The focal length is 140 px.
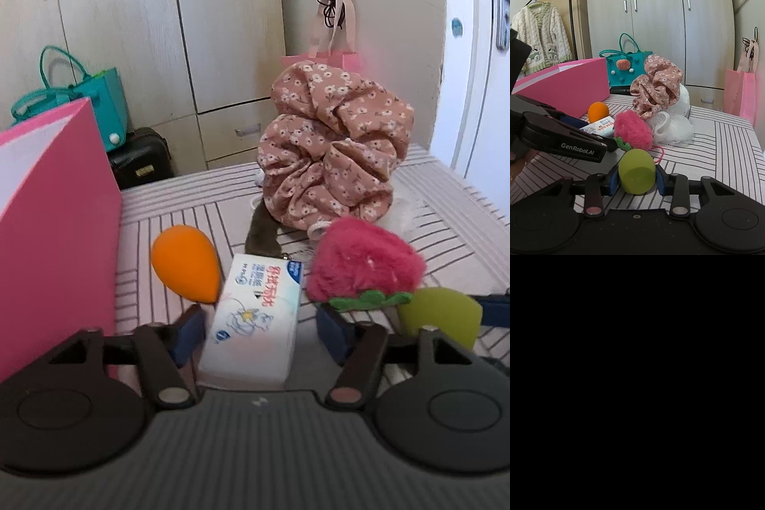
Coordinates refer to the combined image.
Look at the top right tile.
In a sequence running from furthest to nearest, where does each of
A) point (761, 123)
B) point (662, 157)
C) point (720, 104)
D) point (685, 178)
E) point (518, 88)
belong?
point (720, 104) > point (761, 123) > point (518, 88) > point (662, 157) > point (685, 178)

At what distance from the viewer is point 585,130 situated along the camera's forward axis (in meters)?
0.214

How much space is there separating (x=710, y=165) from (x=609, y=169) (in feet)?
0.434

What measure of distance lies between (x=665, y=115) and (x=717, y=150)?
9.8 cm

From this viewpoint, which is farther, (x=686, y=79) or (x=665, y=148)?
(x=686, y=79)

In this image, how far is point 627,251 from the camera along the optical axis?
0.034 metres

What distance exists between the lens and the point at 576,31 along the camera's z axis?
103.0 cm

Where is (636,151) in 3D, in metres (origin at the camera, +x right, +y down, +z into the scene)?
(-0.001, 0.022, 0.134)

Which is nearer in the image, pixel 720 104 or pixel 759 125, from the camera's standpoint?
pixel 759 125

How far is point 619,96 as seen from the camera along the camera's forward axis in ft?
1.288

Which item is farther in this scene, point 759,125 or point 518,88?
point 759,125

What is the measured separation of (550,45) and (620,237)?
1366 millimetres

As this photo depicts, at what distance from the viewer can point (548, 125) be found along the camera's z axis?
99 millimetres

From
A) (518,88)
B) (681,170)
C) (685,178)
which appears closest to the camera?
(685,178)

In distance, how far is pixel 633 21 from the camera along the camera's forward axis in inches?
32.04

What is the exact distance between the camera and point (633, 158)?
12.7 cm

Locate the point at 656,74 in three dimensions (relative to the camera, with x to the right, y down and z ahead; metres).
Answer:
(0.027, -0.074, 0.196)

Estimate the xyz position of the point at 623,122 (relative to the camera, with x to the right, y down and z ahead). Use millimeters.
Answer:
(-18, -6, 179)

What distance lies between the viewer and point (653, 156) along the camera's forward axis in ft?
0.635

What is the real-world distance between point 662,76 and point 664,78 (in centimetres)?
1.1

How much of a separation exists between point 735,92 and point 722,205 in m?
0.778

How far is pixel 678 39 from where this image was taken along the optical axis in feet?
2.668

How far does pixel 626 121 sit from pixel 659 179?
86 millimetres
